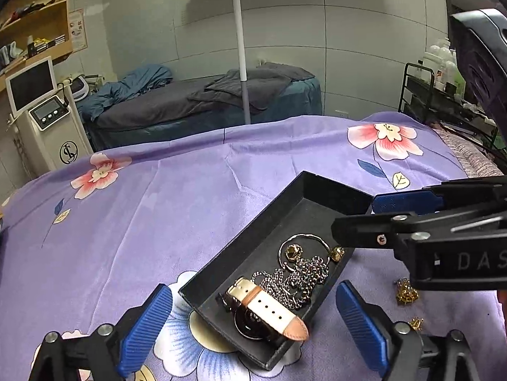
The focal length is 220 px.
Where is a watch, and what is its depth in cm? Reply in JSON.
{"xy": [269, 304], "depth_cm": 13.8}
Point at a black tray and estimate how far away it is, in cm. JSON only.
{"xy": [291, 203], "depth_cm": 26.3}
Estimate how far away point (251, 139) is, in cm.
39.0
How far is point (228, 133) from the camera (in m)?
0.398
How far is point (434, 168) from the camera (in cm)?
26.6
